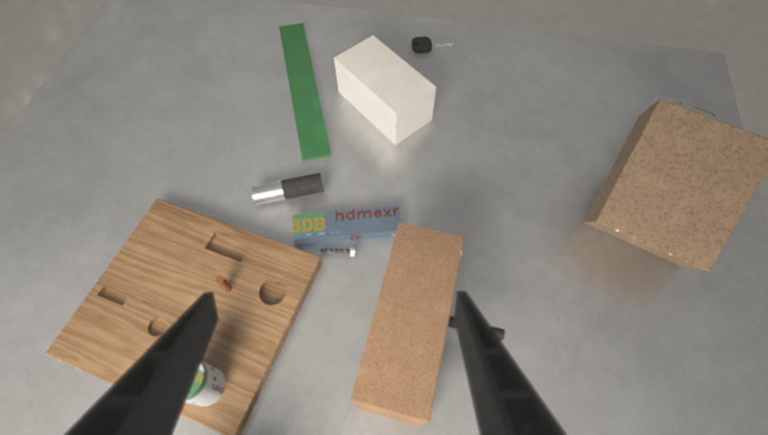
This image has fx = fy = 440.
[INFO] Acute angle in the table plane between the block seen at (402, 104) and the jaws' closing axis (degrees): 51°
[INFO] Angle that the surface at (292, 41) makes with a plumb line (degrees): 90°
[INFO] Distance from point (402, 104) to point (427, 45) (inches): 4 inches
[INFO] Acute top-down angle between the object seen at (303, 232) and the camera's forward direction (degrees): 85°
